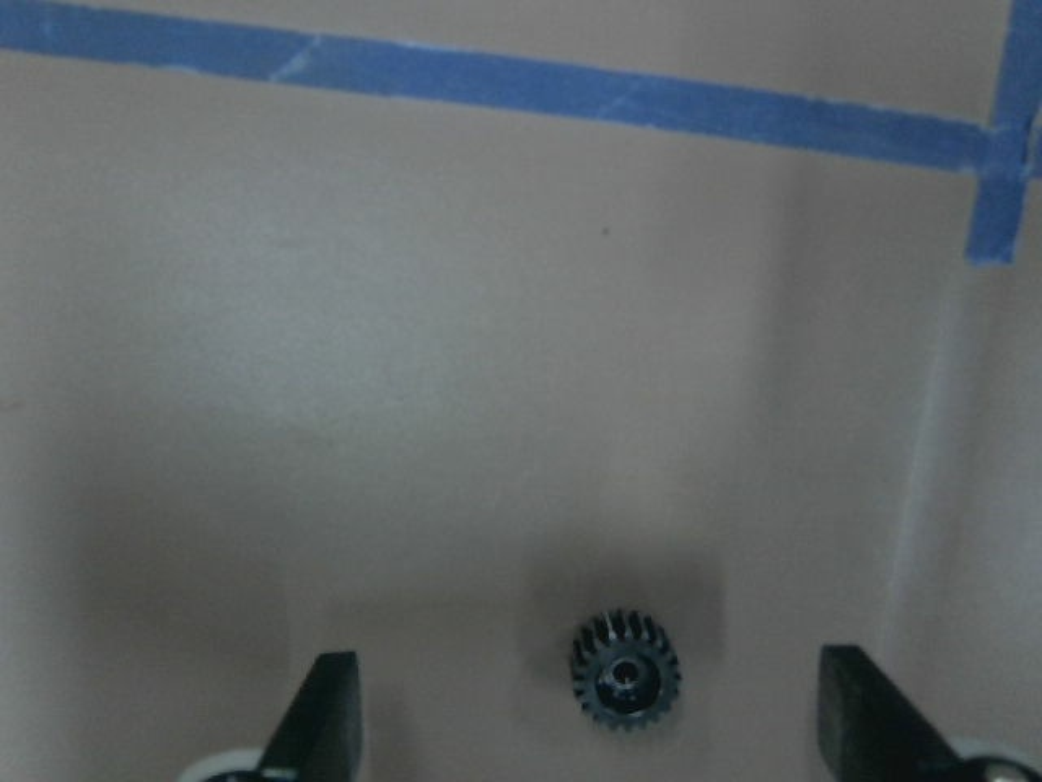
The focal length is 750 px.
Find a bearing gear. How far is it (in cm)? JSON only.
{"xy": [624, 658], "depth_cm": 15.2}
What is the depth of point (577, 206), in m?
0.148
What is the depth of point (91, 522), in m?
0.155
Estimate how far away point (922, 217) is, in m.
0.150
